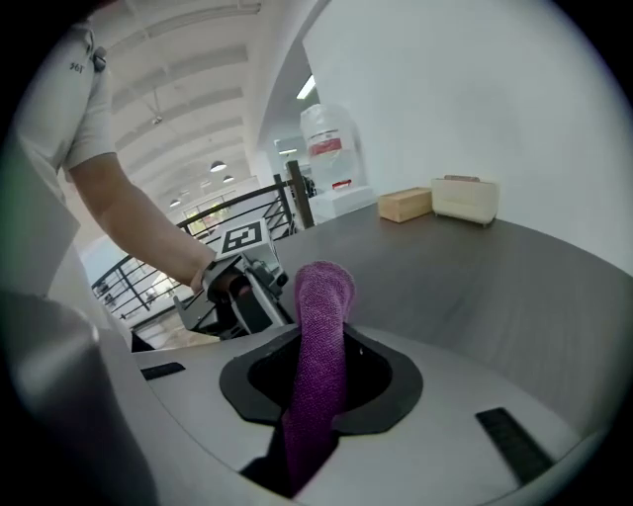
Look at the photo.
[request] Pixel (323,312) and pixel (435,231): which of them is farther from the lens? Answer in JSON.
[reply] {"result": "pixel (435,231)"}
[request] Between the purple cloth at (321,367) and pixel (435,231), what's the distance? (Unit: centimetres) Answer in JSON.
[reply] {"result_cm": 44.7}
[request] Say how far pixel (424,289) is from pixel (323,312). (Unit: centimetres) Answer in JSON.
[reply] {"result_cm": 21.3}
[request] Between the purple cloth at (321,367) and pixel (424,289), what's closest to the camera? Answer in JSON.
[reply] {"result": "purple cloth at (321,367)"}
